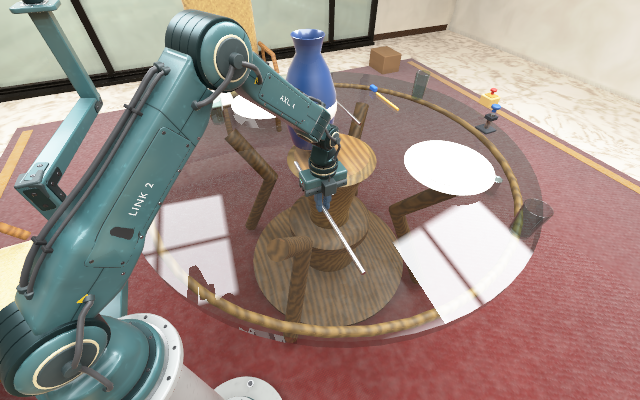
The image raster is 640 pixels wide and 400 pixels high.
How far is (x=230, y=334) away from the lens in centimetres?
131.8

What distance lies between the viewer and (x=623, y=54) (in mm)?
2956

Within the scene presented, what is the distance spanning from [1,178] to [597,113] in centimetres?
517.0

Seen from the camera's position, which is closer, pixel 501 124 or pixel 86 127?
pixel 86 127

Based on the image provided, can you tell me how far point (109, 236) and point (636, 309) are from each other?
216.2 centimetres

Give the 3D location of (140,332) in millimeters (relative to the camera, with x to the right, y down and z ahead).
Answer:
(-265, 196, 419)

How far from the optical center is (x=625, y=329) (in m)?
1.338

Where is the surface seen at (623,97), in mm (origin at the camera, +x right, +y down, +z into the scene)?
(3260, -1101, 3051)

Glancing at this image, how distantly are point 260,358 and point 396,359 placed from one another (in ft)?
1.959

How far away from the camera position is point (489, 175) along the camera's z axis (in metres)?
0.946

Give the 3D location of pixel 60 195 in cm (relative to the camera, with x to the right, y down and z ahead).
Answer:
(-40.4, -0.7, 44.3)

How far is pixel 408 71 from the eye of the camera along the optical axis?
348.9 cm

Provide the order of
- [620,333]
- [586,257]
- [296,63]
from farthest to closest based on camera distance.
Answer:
1. [586,257]
2. [620,333]
3. [296,63]

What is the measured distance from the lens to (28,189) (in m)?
0.406

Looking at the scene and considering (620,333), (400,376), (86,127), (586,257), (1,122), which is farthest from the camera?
(1,122)

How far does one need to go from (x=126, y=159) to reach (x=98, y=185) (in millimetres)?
41

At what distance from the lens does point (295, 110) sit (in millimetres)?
459

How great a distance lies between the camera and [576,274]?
154.1 centimetres

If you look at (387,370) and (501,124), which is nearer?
(387,370)

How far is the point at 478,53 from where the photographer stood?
398.9 centimetres

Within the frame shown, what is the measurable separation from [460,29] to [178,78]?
557.1cm

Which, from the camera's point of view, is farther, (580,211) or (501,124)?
(501,124)

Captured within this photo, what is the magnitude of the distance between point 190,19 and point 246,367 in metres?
1.312
